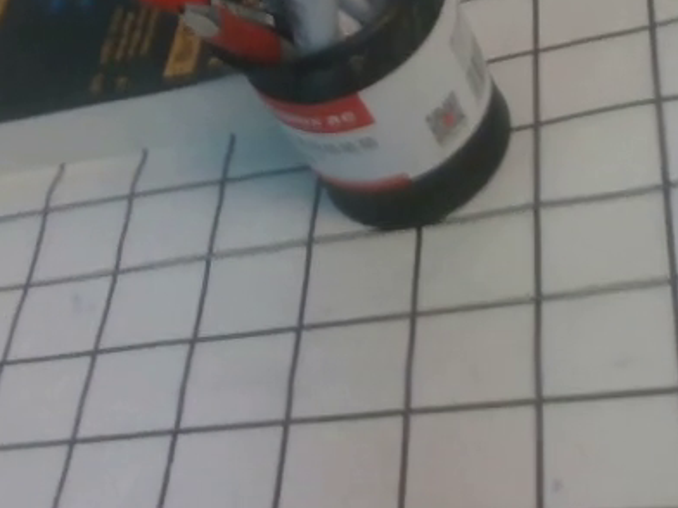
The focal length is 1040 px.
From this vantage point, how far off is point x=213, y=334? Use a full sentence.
In camera coordinates, point x=213, y=334 has a depth of 0.424 m.
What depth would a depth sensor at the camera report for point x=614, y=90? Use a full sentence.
Measured from the camera, point x=614, y=90 is 0.405 m away.
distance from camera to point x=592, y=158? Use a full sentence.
The z-distance from the camera to point x=592, y=158 is 0.392 m.
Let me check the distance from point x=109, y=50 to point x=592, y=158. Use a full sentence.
Between point x=109, y=50 and point x=592, y=158, the distance is 0.237 m.
